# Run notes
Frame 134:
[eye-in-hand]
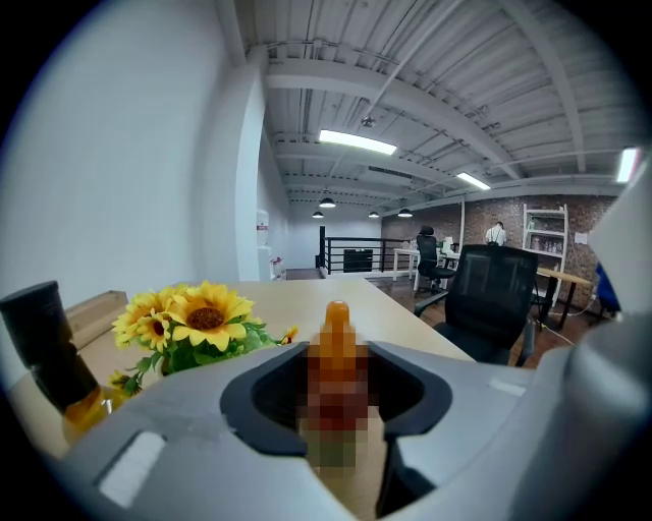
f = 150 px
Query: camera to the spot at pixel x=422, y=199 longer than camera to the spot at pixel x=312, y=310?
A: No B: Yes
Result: B
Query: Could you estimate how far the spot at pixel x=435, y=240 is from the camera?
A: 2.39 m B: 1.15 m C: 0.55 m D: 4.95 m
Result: A
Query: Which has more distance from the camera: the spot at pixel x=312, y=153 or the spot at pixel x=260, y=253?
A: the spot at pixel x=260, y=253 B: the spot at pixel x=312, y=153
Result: B
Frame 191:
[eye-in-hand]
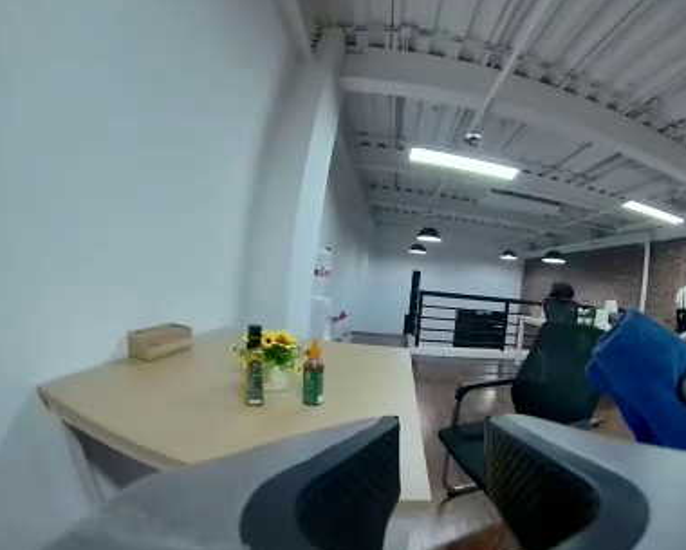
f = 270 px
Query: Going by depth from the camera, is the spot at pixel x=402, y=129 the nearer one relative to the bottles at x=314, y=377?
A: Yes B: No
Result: B
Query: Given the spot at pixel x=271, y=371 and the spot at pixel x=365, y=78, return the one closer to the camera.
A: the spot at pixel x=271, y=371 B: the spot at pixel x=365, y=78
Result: A
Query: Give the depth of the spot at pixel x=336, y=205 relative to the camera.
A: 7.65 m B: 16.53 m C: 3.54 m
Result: C
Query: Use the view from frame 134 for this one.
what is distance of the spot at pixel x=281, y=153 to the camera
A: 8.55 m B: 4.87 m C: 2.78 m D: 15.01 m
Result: C
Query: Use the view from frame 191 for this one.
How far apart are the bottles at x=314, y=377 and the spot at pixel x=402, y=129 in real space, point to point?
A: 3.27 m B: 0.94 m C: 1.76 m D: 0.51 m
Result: A
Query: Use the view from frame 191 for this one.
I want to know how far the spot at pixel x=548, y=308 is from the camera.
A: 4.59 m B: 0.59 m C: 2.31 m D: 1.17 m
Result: C
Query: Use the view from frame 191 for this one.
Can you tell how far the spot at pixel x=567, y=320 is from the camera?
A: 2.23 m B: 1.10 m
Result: A
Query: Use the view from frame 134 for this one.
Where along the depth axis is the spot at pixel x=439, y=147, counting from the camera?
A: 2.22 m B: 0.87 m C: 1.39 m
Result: A
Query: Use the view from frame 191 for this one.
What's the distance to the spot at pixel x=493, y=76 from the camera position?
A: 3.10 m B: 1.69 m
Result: B
